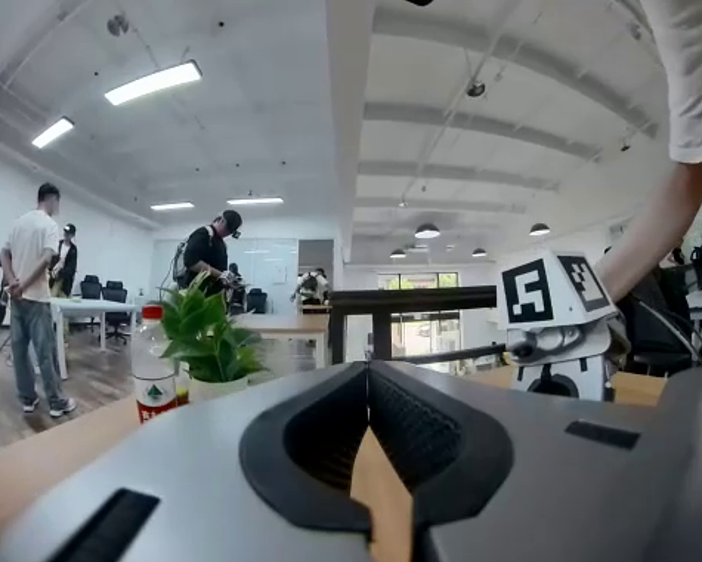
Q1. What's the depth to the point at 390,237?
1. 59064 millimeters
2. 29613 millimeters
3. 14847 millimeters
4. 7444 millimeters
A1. 4.

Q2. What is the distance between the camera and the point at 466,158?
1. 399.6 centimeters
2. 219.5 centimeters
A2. 1.

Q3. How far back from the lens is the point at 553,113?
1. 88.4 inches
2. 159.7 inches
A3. 1.

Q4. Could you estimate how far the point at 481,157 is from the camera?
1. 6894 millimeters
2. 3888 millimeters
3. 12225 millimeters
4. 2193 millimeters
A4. 2.

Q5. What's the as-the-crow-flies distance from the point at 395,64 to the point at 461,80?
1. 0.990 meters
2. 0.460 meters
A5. 1.

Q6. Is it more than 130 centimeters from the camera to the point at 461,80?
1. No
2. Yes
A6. 2.

